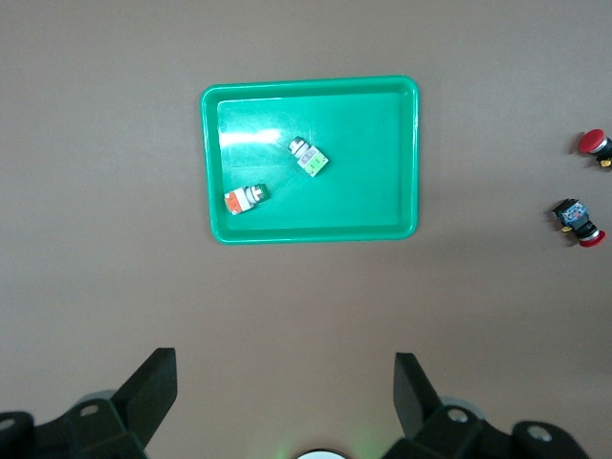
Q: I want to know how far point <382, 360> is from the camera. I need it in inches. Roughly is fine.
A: 27 inches
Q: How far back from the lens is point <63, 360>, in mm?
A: 694 millimetres
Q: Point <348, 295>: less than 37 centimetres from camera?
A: No
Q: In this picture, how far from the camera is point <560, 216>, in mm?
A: 593 millimetres
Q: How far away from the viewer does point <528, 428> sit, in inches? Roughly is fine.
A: 4 inches
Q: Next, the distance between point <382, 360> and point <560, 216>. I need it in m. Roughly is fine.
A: 0.38 metres
